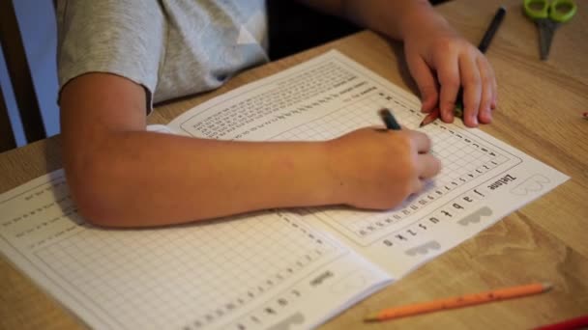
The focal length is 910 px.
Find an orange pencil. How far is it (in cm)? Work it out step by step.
Pixel: (460, 302)
Opposite edges: (364, 319), (549, 285)
Size in the image = √((549 - 364)² + (319 - 285)²) = 188 px
True size ≈ 14.5 cm
Depth = focal length × true size / size in the image = 910 × 14.5 / 188 = 70.2 cm
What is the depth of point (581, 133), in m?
0.887
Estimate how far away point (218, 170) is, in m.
0.751
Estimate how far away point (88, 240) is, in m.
0.750
